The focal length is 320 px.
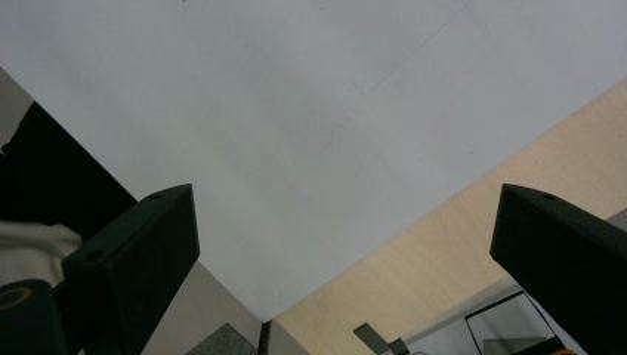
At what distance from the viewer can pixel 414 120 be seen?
1.025ft

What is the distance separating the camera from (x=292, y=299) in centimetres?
38.8

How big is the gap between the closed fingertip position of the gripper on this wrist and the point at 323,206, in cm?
23.8

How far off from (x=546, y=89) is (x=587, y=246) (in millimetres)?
290

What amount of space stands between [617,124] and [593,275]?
1.085 ft

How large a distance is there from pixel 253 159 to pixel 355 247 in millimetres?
149

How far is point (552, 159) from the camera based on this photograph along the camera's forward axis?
0.311m

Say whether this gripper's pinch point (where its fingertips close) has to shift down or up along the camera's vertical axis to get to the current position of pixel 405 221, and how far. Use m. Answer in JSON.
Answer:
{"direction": "down", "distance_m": 0.040}

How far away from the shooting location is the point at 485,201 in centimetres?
33.7

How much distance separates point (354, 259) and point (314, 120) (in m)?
0.161

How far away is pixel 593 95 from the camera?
287 mm

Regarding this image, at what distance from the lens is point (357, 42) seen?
0.300 metres

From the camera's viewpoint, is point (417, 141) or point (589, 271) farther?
point (417, 141)

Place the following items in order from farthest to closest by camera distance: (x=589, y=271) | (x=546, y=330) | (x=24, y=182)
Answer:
(x=546, y=330)
(x=24, y=182)
(x=589, y=271)

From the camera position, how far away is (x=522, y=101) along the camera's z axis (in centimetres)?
29.5

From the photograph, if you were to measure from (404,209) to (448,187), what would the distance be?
5.0cm

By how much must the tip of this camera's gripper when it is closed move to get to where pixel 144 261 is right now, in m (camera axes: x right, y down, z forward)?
(-0.045, 0.012, -0.043)

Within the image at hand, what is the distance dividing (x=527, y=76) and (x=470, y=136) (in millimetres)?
70

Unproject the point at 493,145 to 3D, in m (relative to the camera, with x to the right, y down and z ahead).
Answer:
(0.174, -0.030, 0.309)

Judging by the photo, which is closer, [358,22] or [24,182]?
[358,22]

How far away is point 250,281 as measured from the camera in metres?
0.389

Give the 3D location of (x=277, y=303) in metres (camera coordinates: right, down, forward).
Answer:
(-0.044, 0.155, 0.392)

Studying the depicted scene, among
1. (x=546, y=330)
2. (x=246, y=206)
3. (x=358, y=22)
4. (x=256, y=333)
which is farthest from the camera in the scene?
(x=256, y=333)

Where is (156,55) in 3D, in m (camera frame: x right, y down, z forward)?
(-0.162, -0.125, 0.329)

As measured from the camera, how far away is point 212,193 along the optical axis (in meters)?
0.363

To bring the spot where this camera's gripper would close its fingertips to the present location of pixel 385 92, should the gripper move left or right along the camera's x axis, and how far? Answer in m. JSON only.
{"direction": "right", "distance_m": 0.061}
